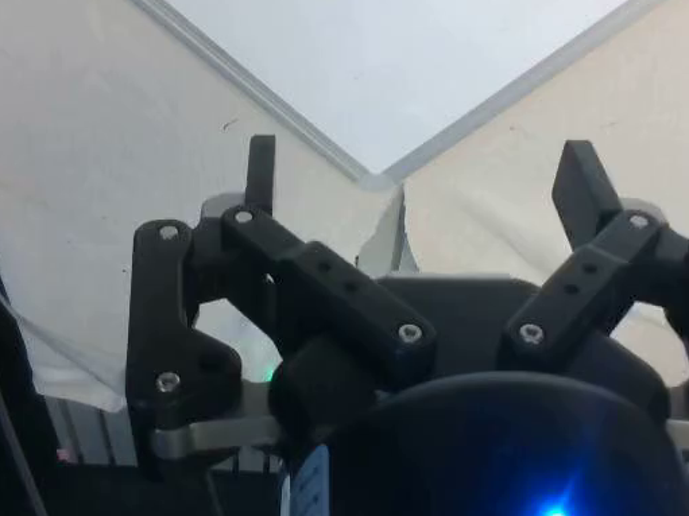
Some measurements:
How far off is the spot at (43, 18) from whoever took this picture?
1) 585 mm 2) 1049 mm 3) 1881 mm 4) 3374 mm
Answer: 1
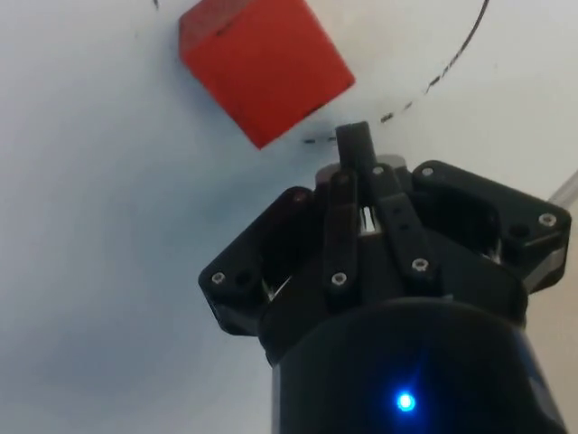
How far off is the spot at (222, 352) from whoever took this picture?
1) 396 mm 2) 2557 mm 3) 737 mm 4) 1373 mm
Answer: 1
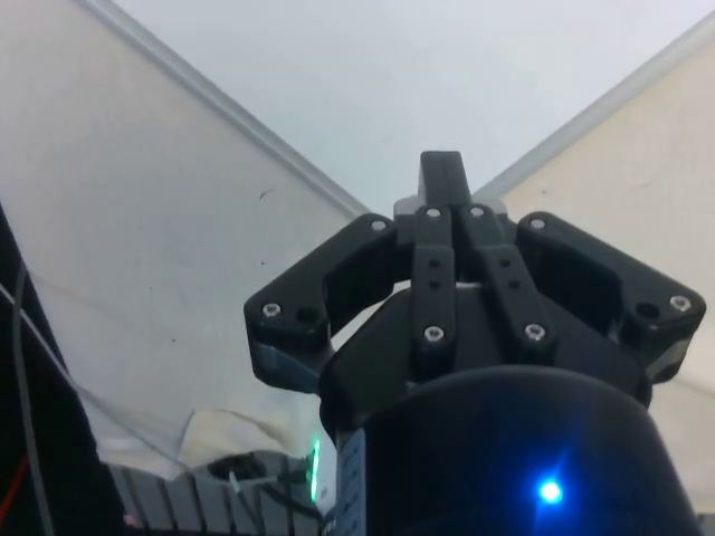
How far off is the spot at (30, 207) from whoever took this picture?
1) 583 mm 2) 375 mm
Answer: 1
